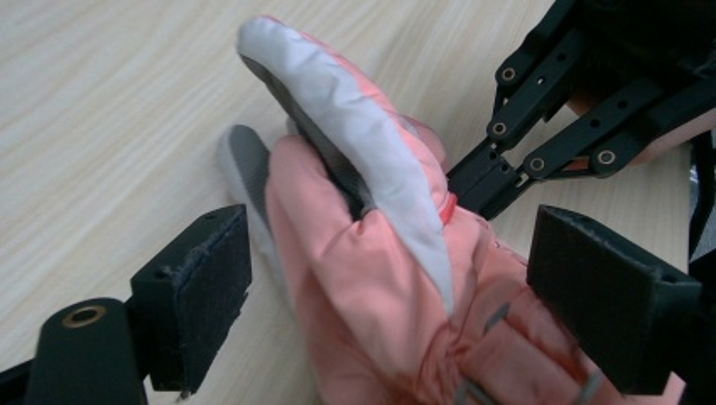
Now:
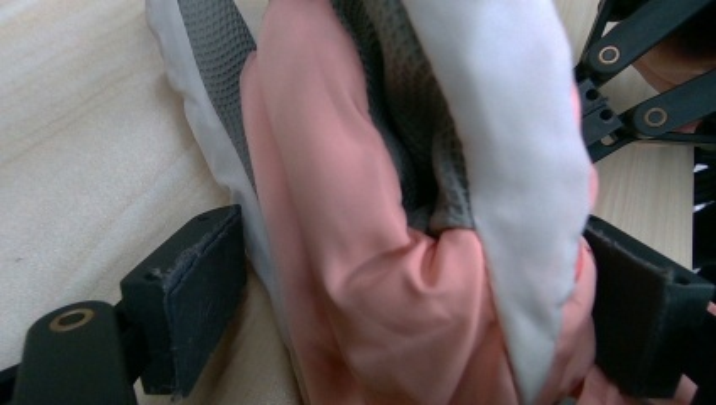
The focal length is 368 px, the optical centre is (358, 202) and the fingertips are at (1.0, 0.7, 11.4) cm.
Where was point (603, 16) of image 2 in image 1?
[498, 99]
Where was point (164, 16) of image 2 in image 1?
[225, 159]
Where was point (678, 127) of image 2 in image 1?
[560, 168]
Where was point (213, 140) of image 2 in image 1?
[257, 228]
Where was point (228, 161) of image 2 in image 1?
[267, 239]
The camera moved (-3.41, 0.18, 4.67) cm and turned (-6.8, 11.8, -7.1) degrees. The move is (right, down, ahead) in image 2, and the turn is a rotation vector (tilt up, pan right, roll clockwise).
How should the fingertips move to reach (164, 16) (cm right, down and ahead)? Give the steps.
In image 1: (225, 159)
Lens distortion: small
Without the rotation = (225, 159) rotated by (6.8, -11.8, 7.1) degrees = (137, 83)
Shift in y = 83 - 16 = 67 px
Pixels from centre = 83 - 202 = -119 px
Depth = (focal length * move down - pixels from centre * move ahead) / shift = (368 * 0.18 - (-119) * 4.67) / 67 = (66.24 - (-555.73)) / 67 = 621.97 / 67 = 9.3 cm
Right of the camera = (x - centre x) * depth / focal length = (164 - 358) * 9.3 / 368 = -4.9 cm
Down from the camera = (y - centre y) * depth / focal length = (16 - 202) * 9.3 / 368 = -4.7 cm
Offset = (right, down, depth) - fingertips = (-4.9, -4.7, 9.3) - (1.0, 0.7, 11.4) = (-5.9, -5.4, -2.1) cm
Between the fingers? no
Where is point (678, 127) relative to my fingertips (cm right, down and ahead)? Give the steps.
In image 1: (560, 168)
Lens distortion: small
Without the rotation = (560, 168) rotated by (6.8, -11.8, 7.1) degrees = (477, 147)
Shift in x = 477 - 678 = -201 px
Pixels from centre = 477 - 358 = 119 px
Depth = (focal length * move right - pixels from centre * move ahead) / shift = (368 * (-3.41) - 119 * 4.67) / (-201) = (-1254.88 - 555.73) / (-201) = -1810.61 / (-201) = 9.0 cm
Right of the camera = (x - centre x) * depth / focal length = (678 - 358) * 9.0 / 368 = 7.8 cm
Down from the camera = (y - centre y) * depth / focal length = (127 - 202) * 9.0 / 368 = -1.8 cm
Offset = (right, down, depth) - fingertips = (7.8, -1.8, 9.0) - (1.0, 0.7, 11.4) = (6.8, -2.5, -2.4) cm
Between the fingers? no
